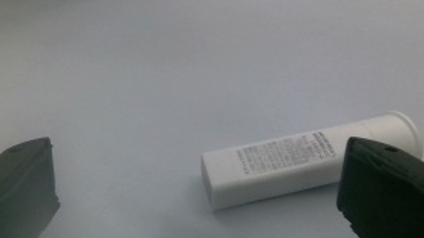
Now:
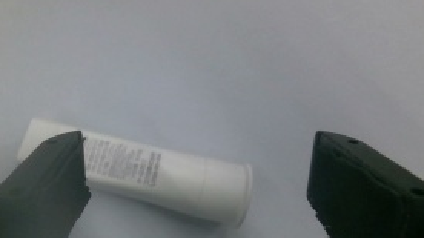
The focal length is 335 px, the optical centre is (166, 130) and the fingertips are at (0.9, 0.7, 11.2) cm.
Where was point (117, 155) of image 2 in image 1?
[289, 147]
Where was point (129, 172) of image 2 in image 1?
[309, 154]
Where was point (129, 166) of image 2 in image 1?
[305, 150]
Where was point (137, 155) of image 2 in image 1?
[304, 141]
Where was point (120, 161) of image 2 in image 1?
[295, 150]
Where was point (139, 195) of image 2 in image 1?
[325, 173]
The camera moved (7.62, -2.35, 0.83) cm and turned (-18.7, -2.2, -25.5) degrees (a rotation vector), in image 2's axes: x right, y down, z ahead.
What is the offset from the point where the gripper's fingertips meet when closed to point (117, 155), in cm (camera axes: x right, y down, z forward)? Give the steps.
In image 1: (289, 147)
Lens distortion: small
With the camera's turn undone = (289, 147) rotated by (18.7, 2.2, 25.5) degrees = (309, 95)
Shift in x = 309 - 117 = 192 px
Pixels from centre = 309 - 166 = 143 px
Depth = (focal length · move right - pixels from centre · move ahead) / shift = (335 · 7.62 - 143 · 0.83) / 192 = (2552.7 - 118.69) / 192 = 2434.01 / 192 = 12.7 cm
Right of the camera = (x - centre x) · depth / focal length = (117 - 166) · 12.7 / 335 = -1.9 cm
Down from the camera = (y - centre y) · depth / focal length = (155 - 130) · 12.7 / 335 = 0.9 cm
Offset = (right, down, depth) - fingertips = (-1.9, 0.9, 12.7) - (0.9, 0.7, 11.2) = (-2.8, 0.2, 1.5) cm
Between the fingers? maybe
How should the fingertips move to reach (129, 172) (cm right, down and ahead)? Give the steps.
In image 1: (309, 154)
Lens distortion: small
With the camera's turn undone = (309, 154) rotated by (18.7, 2.2, 25.5) degrees = (323, 110)
Shift in x = 323 - 129 = 194 px
Pixels from centre = 323 - 166 = 157 px
Depth = (focal length · move right - pixels from centre · move ahead) / shift = (335 · 7.62 - 157 · 0.83) / 194 = (2552.7 - 130.31) / 194 = 2422.39 / 194 = 12.5 cm
Right of the camera = (x - centre x) · depth / focal length = (129 - 166) · 12.5 / 335 = -1.4 cm
Down from the camera = (y - centre y) · depth / focal length = (172 - 130) · 12.5 / 335 = 1.6 cm
Offset = (right, down, depth) - fingertips = (-1.4, 1.6, 12.5) - (0.9, 0.7, 11.2) = (-2.3, 0.9, 1.3) cm
Between the fingers? maybe
